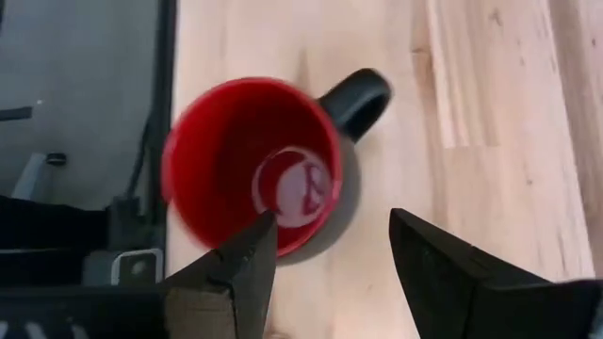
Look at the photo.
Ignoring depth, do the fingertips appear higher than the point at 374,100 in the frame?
no
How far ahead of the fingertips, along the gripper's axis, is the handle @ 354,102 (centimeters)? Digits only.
6.4
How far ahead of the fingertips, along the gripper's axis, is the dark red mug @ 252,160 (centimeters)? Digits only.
11.7
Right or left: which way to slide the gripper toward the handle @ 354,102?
right
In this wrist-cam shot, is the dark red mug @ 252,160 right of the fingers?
no
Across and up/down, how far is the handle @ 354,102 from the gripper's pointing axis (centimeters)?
right by 1.3, up by 3.3
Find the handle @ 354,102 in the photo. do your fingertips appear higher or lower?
lower
